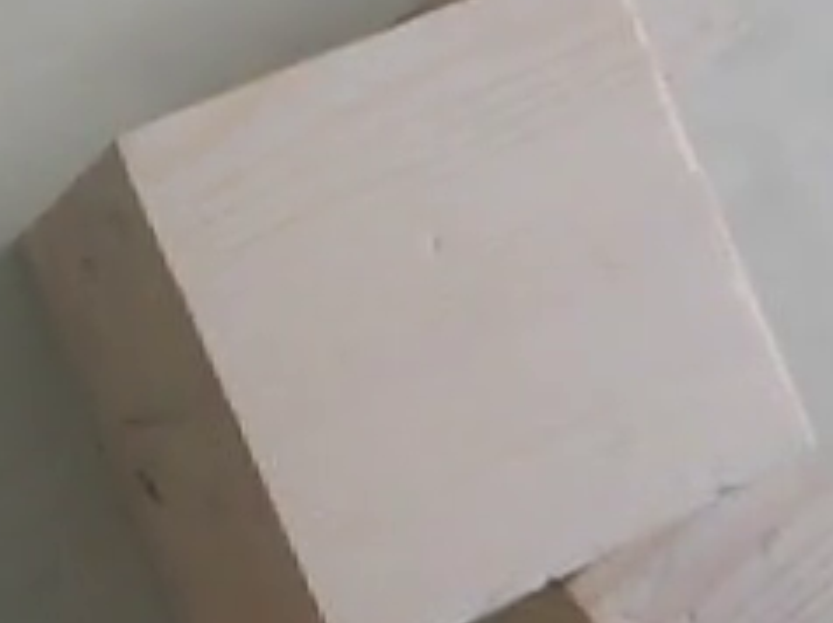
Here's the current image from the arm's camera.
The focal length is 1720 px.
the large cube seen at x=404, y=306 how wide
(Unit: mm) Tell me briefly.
101 mm

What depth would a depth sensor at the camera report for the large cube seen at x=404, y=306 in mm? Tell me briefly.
Around 231 mm.

